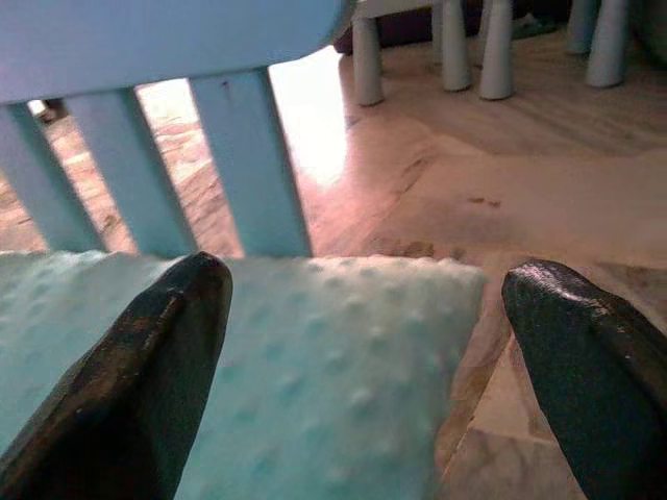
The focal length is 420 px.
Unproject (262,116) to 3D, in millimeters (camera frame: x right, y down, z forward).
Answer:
(-38, -73, 228)

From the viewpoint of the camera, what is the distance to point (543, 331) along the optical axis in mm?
87

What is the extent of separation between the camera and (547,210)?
0.82m

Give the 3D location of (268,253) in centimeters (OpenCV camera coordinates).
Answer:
(-4.1, 0.2, 27.0)

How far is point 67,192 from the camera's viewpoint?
0.32m

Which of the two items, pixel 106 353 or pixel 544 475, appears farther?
pixel 544 475

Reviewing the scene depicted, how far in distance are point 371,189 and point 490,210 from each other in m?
0.27

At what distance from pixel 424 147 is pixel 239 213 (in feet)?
2.94

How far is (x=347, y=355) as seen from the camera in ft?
0.56

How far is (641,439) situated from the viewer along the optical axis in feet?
0.21

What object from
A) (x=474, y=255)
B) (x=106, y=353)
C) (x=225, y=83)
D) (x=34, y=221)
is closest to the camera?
(x=106, y=353)

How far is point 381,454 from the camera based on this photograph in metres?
0.14

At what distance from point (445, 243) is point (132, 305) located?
2.574 ft

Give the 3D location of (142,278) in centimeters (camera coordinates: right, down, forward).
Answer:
(-11.2, 1.7, 24.7)

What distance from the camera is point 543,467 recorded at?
0.50 metres

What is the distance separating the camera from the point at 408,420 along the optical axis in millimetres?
156

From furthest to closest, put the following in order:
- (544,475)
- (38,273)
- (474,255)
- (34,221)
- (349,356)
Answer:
(474,255), (544,475), (34,221), (38,273), (349,356)

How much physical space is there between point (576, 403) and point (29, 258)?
0.32m

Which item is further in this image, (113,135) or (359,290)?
(113,135)

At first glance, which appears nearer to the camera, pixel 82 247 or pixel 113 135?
pixel 113 135

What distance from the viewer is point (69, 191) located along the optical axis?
326 mm

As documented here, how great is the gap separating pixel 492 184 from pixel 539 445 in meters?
0.55

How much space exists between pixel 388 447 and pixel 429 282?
3.39 inches
